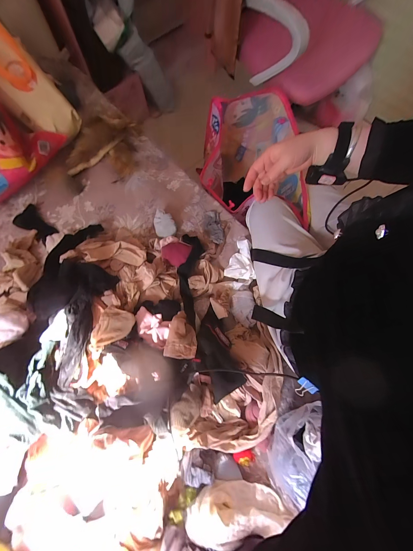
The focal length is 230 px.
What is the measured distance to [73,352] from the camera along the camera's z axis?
452 millimetres

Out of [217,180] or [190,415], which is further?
[217,180]

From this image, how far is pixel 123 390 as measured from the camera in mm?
458

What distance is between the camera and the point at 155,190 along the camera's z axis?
0.714 m

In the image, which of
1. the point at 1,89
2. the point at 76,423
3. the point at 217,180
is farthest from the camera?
the point at 217,180

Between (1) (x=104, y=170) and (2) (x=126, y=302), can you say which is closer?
(2) (x=126, y=302)

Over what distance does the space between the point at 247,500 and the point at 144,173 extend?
85.2 centimetres

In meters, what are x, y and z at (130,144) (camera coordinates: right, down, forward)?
(-0.249, -0.429, 0.761)

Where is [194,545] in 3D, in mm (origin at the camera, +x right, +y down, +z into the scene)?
(-22, 479, 413)

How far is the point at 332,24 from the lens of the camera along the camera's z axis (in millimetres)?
906

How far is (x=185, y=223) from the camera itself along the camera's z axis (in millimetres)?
665

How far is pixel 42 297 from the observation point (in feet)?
1.562

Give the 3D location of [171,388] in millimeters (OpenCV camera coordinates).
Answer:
(-67, 215, 443)

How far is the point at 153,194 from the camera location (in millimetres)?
714

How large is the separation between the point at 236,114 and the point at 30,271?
834 mm

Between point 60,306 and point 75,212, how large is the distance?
335 millimetres

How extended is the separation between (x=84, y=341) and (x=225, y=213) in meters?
0.500

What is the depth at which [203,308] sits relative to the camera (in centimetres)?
60.6

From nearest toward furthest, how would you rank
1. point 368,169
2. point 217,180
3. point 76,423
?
point 368,169
point 76,423
point 217,180

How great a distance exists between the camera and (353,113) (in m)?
1.063

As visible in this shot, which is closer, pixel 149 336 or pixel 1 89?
pixel 149 336

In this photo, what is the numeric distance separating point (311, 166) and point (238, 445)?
553mm

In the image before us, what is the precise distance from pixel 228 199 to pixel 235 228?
592mm
